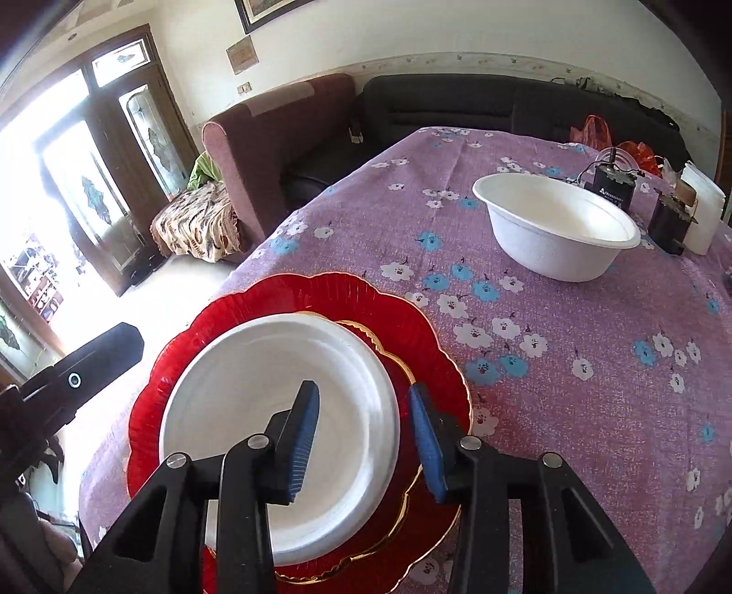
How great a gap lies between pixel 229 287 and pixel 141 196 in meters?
2.87

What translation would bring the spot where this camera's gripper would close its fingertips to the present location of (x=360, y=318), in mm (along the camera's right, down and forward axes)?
(-2, -35, 37)

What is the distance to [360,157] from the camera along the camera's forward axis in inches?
46.98

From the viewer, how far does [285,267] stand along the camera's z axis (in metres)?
0.25

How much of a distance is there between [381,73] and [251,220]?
1163 mm

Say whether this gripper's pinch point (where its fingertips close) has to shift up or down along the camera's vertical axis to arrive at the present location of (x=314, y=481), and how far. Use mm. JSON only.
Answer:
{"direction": "down", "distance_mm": 52}

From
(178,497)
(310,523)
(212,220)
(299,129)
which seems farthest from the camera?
(212,220)

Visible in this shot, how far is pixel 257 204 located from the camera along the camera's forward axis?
44.78 inches

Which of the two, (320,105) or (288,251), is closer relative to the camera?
(288,251)

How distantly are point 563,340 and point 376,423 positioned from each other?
0.15m

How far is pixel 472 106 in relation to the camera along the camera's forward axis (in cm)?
95.8

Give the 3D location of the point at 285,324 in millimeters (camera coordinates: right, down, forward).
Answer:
(-42, 5, 151)

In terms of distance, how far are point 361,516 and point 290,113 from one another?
4.684 ft

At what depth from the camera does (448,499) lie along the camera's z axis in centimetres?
6.4

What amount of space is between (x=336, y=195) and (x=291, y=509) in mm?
328

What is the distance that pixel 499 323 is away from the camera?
18.0cm

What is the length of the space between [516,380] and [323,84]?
1638 millimetres

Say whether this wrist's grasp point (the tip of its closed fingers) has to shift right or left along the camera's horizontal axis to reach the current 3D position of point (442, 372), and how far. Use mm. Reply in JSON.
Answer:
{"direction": "right", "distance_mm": 36}

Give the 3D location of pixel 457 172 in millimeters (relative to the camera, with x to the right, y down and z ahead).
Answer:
(133, -200, 339)

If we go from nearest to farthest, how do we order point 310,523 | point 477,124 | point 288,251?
point 310,523 < point 288,251 < point 477,124

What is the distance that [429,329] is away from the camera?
0.14 meters

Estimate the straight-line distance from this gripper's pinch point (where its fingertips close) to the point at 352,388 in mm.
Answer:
6

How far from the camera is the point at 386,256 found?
24.4 centimetres

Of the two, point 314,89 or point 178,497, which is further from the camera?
point 314,89

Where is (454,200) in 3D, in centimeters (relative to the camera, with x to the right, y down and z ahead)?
(10.6, -13.1, 28.9)

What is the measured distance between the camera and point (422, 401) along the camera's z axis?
100 mm

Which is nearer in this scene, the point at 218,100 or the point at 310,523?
the point at 310,523
